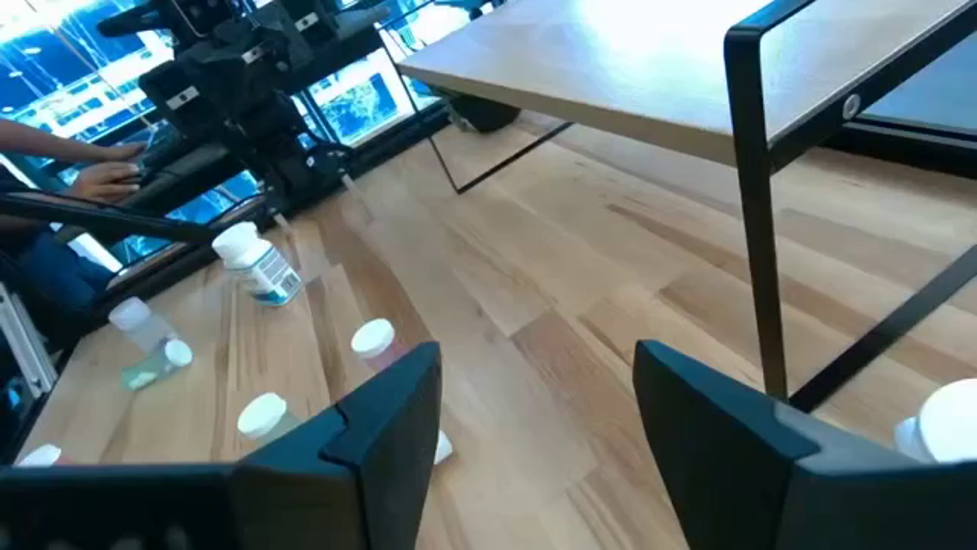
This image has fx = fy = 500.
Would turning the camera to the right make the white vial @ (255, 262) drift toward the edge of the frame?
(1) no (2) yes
(2) yes
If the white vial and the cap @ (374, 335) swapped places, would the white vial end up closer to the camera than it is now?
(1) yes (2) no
(1) yes
